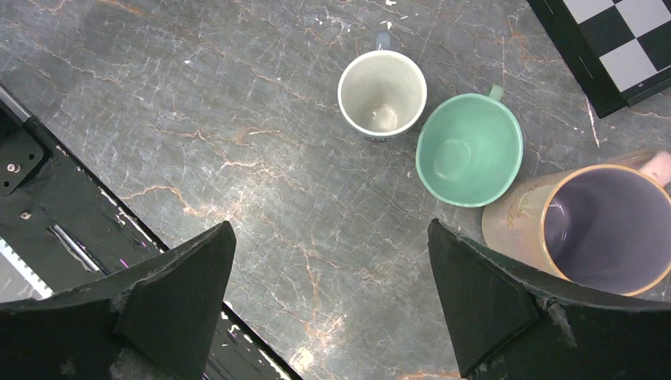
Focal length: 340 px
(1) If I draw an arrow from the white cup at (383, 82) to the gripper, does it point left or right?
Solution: Left.
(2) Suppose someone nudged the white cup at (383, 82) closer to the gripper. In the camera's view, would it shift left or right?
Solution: Left.
